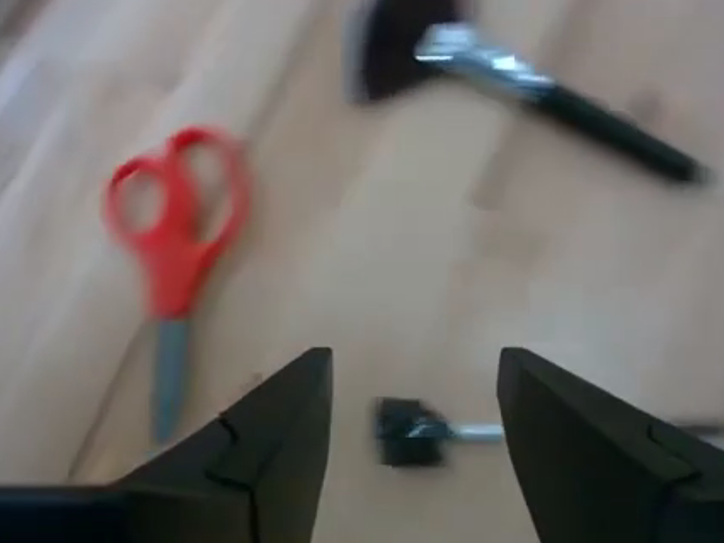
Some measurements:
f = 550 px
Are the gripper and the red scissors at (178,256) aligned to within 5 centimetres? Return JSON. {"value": false}
